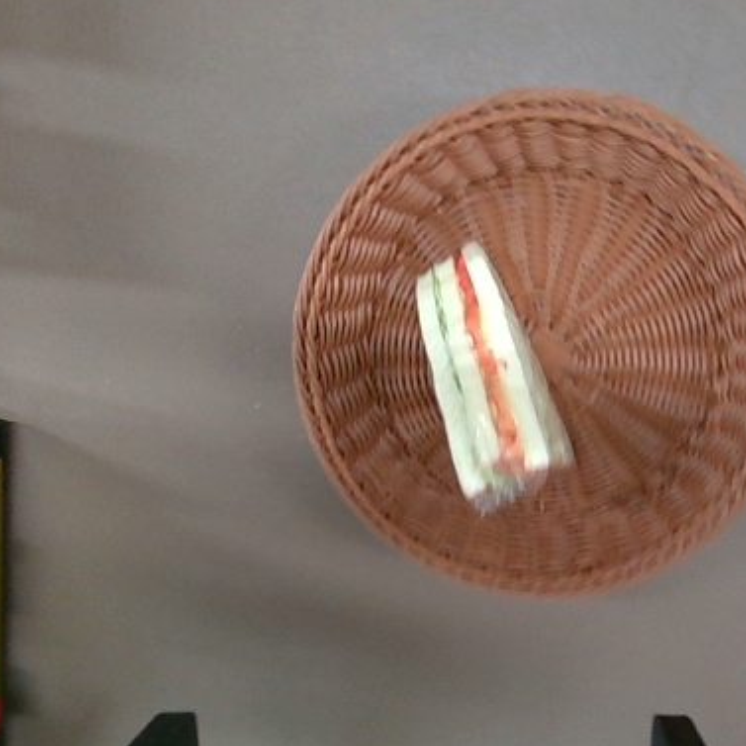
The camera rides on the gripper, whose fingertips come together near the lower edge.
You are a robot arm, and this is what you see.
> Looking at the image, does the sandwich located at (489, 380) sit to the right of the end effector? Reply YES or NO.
YES
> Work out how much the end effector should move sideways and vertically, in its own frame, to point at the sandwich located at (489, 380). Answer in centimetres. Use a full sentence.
Aligning the claw with the sandwich located at (489, 380) in the tool frame takes 1.4 cm right and 6.3 cm up.
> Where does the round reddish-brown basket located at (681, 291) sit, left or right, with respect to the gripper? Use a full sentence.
With respect to the fingers, the round reddish-brown basket located at (681, 291) is located on the right.
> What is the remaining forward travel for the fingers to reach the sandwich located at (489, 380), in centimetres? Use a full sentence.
The remaining forward travel before the fingers are even with the sandwich located at (489, 380) is 25.4 cm.
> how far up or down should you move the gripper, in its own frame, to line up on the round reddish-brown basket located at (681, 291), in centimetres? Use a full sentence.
The gripper's vertical error to the round reddish-brown basket located at (681, 291), expressed in its own frame, is 11.4 cm up.
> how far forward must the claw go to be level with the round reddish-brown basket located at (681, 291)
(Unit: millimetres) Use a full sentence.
The axial distance from the jaws to the round reddish-brown basket located at (681, 291) is 321 mm.
